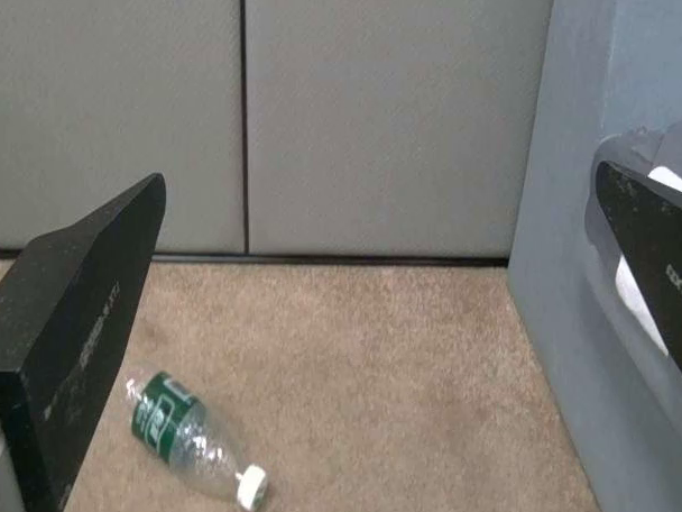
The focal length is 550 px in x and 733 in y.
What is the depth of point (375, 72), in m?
0.729
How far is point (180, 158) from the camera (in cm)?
75.8
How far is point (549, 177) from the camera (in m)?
0.705
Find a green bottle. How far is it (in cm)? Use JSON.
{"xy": [192, 440], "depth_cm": 55.4}
